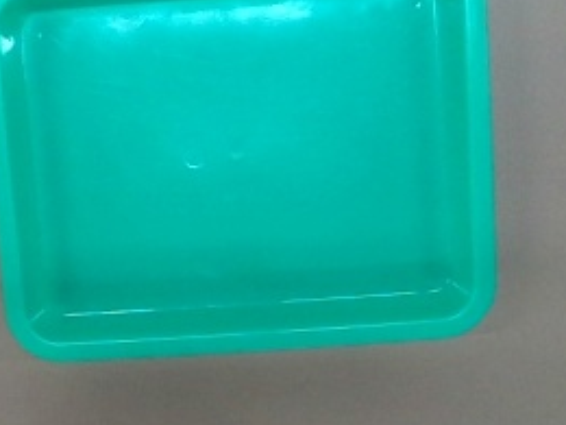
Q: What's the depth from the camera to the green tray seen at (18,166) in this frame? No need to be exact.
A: From the viewpoint of this photo, the green tray seen at (18,166) is 55 centimetres away.
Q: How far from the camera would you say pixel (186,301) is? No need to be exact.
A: Pixel (186,301) sits 60 centimetres from the camera.
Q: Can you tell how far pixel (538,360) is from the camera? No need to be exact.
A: From where the picture was taken, pixel (538,360) is about 63 centimetres away.
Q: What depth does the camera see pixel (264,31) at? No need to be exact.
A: The picture puts pixel (264,31) at a depth of 57 centimetres.
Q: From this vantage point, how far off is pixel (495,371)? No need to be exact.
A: Relative to the camera, pixel (495,371) sits at a depth of 63 centimetres.
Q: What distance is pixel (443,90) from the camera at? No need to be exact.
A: The z-distance from the camera to pixel (443,90) is 58 centimetres.
